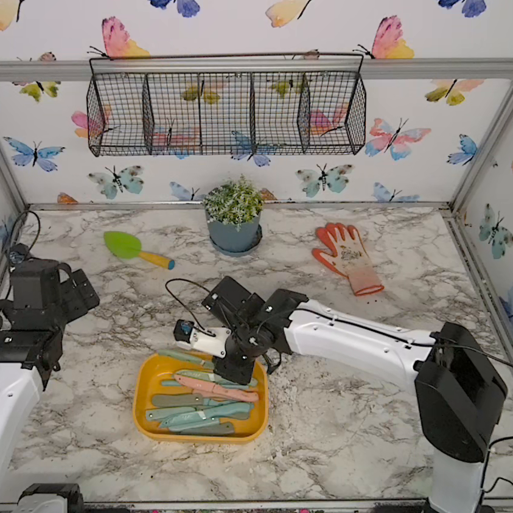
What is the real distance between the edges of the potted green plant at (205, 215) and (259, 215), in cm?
12.2
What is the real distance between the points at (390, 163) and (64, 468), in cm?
101.4
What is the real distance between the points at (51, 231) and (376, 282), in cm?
81.4
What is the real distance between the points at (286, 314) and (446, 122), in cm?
73.0
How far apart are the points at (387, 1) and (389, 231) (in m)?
0.54
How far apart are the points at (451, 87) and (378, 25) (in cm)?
23.7
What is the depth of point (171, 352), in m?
0.87
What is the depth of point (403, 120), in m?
1.08
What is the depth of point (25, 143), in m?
1.13
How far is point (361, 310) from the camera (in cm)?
102.9
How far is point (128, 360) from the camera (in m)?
0.95
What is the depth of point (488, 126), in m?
1.07
